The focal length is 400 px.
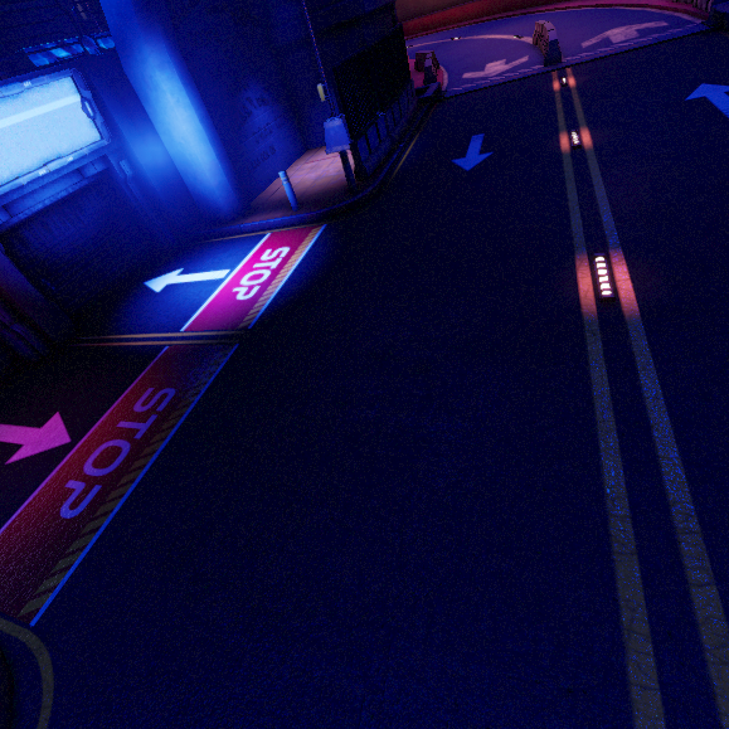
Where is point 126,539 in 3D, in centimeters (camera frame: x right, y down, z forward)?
(-291, 214, 485)

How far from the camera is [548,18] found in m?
26.3

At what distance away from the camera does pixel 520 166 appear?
9.92 meters

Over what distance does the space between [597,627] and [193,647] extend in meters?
3.50

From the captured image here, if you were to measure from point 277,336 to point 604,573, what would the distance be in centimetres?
573

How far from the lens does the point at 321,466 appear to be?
489 centimetres

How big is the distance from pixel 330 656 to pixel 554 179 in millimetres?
9621

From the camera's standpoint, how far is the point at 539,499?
3922mm

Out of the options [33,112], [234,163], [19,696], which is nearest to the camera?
[19,696]

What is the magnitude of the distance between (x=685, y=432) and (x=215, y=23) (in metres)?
15.3

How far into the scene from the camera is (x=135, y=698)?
356cm

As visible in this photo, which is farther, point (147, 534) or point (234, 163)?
point (234, 163)

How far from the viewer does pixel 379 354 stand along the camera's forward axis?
614 centimetres

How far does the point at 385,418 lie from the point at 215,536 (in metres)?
2.42

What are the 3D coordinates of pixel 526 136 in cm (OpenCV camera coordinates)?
(451, -636, 1134)

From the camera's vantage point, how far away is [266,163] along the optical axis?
46.2ft

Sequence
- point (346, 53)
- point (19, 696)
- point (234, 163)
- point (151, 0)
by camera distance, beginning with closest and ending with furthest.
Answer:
1. point (19, 696)
2. point (151, 0)
3. point (234, 163)
4. point (346, 53)

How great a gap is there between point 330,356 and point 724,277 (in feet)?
18.0

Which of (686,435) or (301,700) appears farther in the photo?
(686,435)

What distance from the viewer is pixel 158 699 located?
3.50 m

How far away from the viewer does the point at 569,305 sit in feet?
19.1

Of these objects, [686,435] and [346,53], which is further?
[346,53]

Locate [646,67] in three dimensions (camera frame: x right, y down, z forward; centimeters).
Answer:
(893, -943, 1299)
